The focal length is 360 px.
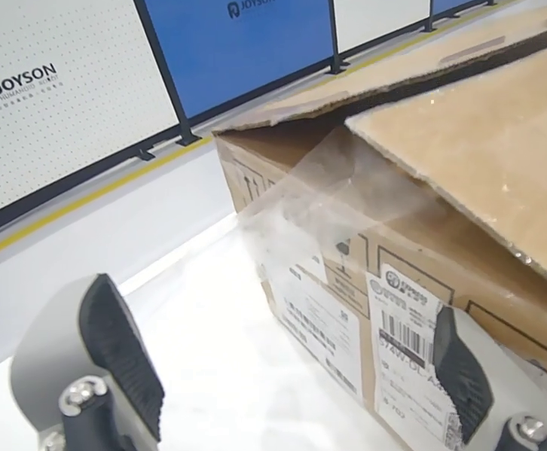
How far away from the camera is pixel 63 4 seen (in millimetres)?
1959

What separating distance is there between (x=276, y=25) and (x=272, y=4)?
12.7 cm

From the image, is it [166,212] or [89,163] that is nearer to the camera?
[166,212]

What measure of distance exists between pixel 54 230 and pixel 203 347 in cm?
194.8

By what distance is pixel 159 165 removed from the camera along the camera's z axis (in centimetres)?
231.8

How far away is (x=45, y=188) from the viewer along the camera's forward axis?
2142 mm

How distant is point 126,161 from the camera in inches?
93.91

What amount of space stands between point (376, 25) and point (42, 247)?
3.159 metres

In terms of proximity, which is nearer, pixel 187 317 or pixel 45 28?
pixel 187 317

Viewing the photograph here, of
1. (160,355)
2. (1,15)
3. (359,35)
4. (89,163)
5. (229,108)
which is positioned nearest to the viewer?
(160,355)

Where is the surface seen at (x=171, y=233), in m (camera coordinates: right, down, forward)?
(-0.460, 0.040, 1.678)

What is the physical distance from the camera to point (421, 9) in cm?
366.1

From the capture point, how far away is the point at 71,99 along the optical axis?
2099 mm

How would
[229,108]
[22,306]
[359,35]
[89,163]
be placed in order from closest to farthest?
1. [22,306]
2. [89,163]
3. [229,108]
4. [359,35]

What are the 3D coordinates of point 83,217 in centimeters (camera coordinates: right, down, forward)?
(-101.3, -4.2, 199.5)

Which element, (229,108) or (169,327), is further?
(229,108)

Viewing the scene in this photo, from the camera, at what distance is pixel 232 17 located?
8.287ft

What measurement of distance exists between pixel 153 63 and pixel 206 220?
1.175 metres

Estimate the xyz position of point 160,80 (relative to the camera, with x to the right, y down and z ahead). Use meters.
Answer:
(-0.681, -0.869, 2.369)

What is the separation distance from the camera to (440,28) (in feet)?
12.596

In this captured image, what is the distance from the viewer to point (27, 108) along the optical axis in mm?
1986

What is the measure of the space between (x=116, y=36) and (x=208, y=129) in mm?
741

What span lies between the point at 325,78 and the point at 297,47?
13.59 inches
